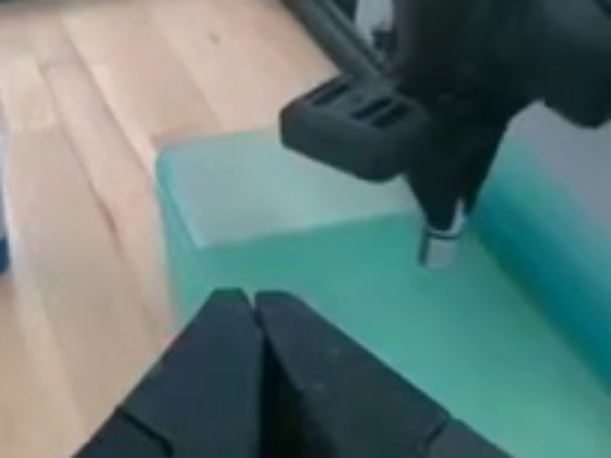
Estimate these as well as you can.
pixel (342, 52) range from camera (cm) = 66.5
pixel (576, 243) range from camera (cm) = 48.8
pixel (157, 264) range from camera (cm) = 51.0
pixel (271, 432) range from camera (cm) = 9.2
